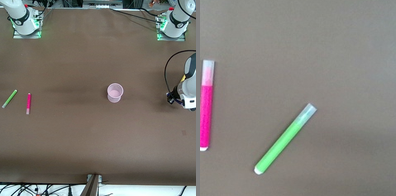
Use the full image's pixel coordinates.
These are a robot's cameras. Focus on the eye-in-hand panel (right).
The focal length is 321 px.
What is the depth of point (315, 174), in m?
0.505
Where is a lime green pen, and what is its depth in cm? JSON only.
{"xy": [285, 139], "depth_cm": 47.9}
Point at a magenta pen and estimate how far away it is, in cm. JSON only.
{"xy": [206, 106], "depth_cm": 46.3}
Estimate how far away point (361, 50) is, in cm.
46.1
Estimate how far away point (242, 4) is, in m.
0.439
